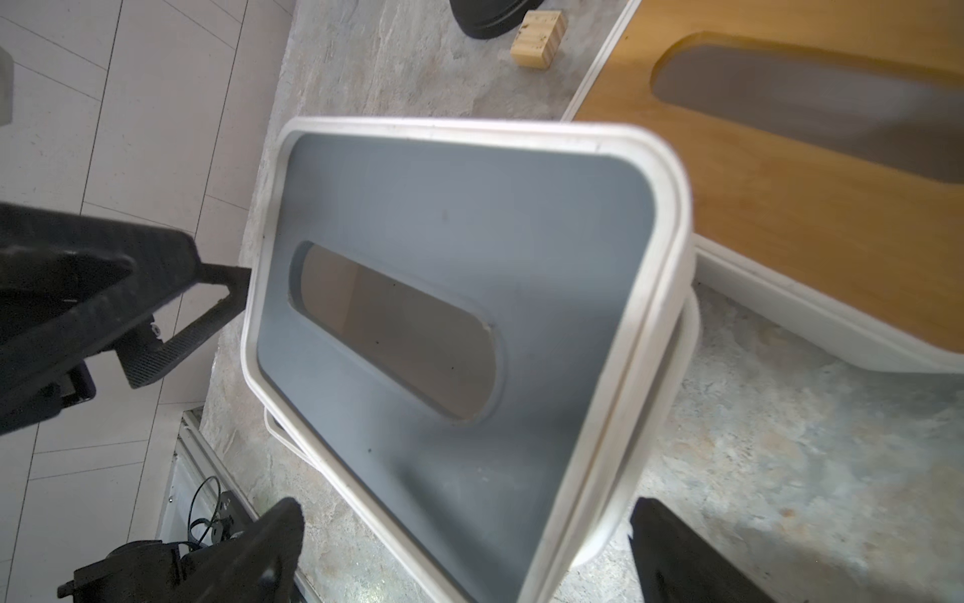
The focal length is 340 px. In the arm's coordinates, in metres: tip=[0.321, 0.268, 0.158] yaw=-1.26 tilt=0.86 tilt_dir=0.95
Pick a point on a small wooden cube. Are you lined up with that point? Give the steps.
Small wooden cube: at (544, 23)
Where the gripper would land if lowered straight down: (468, 513)
Gap right in the picture ≈ -0.014 m, after correcting for the viewing angle (in raw pixels, the point is right of the landing spot)
Gap up in the picture ≈ 0.279 m
Picture right, in the arm's axes = (cos(yaw), sin(yaw)) = (cos(-1.26), sin(-1.26)) = (0.306, -0.952)
Picture up, in the arm's axes = (-sin(yaw), cos(yaw)) = (0.952, 0.306)
Move = gap right * picture right + gap up * picture up = -0.014 * (0.306, -0.952) + 0.279 * (0.952, 0.306) = (0.261, 0.099) m
New position = tip + move = (0.321, 0.268) + (0.261, 0.099) = (0.582, 0.367) m
Length of the move = sqrt(0.261^2 + 0.099^2) = 0.279 m
Lined up (within 0.02 m)? 0.279 >= 0.02, so no
